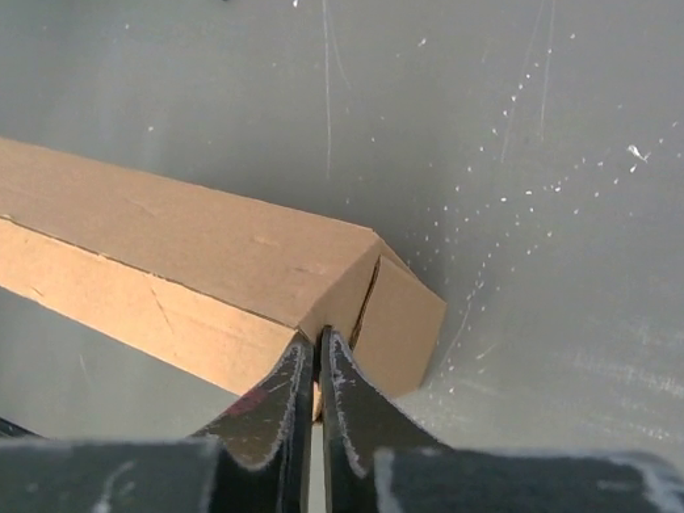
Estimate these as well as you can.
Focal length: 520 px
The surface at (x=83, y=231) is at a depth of 0.208 m.
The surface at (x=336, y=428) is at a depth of 0.082 m.
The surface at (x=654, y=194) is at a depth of 0.310 m.
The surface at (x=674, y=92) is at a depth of 0.314 m.
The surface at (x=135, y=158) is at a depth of 0.445 m.
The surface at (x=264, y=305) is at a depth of 0.165 m.
